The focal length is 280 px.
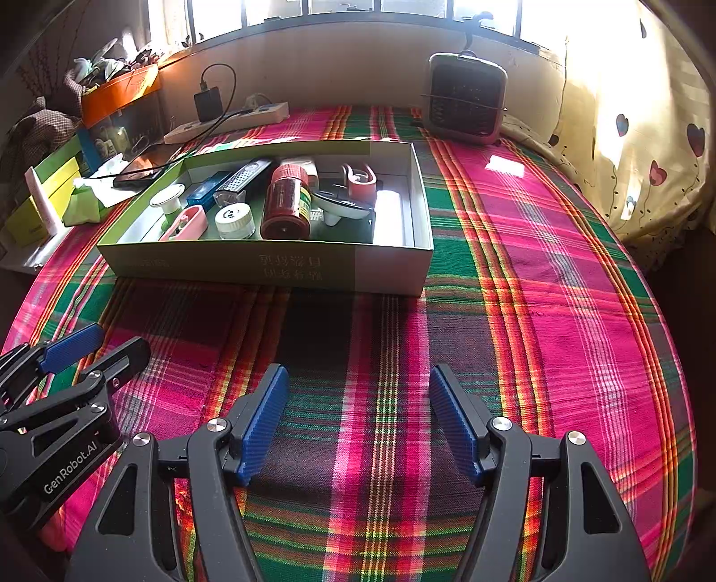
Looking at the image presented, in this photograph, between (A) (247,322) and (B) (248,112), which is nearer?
(A) (247,322)

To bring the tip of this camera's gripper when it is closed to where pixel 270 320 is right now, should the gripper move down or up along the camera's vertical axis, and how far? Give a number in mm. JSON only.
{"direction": "up", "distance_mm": 25}

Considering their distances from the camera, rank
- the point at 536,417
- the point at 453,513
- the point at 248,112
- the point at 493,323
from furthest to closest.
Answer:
1. the point at 248,112
2. the point at 493,323
3. the point at 536,417
4. the point at 453,513

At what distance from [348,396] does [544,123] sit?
2.040ft

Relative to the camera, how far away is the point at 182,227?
178 millimetres

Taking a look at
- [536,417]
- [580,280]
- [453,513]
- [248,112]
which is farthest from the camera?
[248,112]

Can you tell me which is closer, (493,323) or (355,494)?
(355,494)

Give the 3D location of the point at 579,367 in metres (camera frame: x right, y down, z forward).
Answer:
(0.133, 0.040, 0.120)

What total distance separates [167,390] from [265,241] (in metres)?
0.10

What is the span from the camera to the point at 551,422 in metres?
0.10

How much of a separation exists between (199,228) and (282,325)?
0.12 meters

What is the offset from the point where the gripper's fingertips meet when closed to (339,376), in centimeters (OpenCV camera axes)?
(-0.9, -0.1, -0.3)

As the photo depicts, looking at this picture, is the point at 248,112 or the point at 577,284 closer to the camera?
the point at 577,284

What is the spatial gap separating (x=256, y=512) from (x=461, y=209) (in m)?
0.24

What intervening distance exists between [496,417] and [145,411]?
16.3 cm

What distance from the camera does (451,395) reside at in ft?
0.29

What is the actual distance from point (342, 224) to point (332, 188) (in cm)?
5.4

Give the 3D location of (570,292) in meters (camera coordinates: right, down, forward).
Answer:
(0.155, -0.006, 0.155)

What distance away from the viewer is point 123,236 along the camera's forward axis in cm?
16.9

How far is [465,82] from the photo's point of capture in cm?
25.8

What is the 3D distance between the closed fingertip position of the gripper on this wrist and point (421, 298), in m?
0.06

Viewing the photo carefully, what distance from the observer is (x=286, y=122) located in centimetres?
38.4

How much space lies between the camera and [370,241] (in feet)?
0.59

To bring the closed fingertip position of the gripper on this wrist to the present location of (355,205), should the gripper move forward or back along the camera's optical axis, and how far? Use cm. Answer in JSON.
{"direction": "forward", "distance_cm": 4.2}

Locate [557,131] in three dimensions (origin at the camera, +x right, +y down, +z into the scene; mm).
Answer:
(408, -341, 365)

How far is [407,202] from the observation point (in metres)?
0.21

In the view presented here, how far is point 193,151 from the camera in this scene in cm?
34.2
